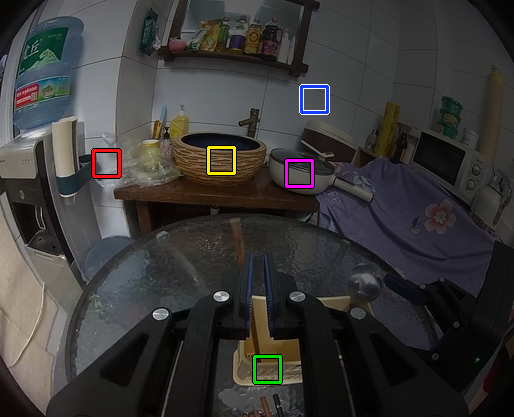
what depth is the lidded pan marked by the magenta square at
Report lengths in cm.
69.9 centimeters
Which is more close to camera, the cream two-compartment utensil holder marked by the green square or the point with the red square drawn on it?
The cream two-compartment utensil holder marked by the green square
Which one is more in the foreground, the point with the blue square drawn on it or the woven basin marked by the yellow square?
The woven basin marked by the yellow square
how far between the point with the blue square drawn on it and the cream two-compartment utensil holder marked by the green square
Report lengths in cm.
116.4 centimeters
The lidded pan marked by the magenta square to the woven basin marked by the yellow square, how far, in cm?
27.7 centimeters
